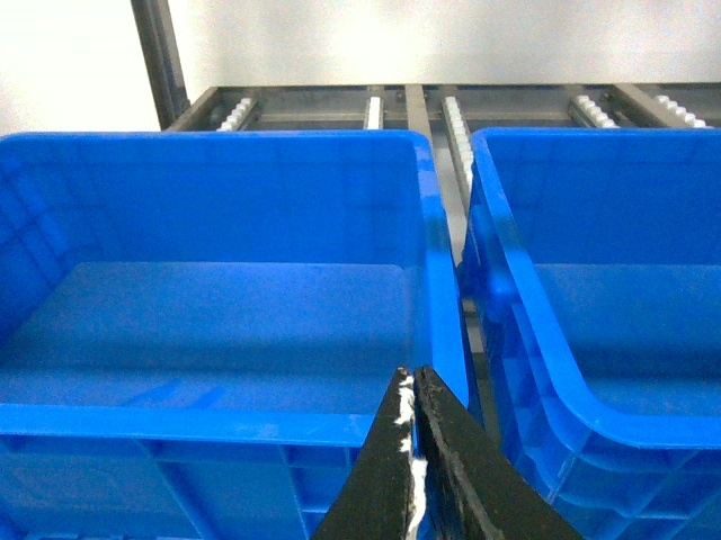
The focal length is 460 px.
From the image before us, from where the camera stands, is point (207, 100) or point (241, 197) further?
point (207, 100)

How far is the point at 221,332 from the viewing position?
1.494 feet

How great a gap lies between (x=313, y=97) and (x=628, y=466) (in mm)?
988

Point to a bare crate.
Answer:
[224, 425]

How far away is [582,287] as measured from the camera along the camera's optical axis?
486 mm

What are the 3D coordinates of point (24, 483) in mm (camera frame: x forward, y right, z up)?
(230, -174, -107)

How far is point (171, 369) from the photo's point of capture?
42.3 centimetres

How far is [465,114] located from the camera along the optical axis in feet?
3.341

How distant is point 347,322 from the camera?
18.03 inches

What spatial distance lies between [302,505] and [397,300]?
0.896 ft

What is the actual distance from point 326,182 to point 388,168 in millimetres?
64

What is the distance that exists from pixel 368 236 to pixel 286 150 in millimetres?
125

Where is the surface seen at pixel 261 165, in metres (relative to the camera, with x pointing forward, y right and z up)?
(0.447, -0.103, 0.109)

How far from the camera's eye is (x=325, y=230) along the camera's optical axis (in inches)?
19.32

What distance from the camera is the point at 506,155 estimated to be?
431 millimetres

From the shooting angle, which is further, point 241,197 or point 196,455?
point 241,197

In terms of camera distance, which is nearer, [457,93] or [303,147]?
[303,147]

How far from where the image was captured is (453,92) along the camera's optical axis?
1005 mm
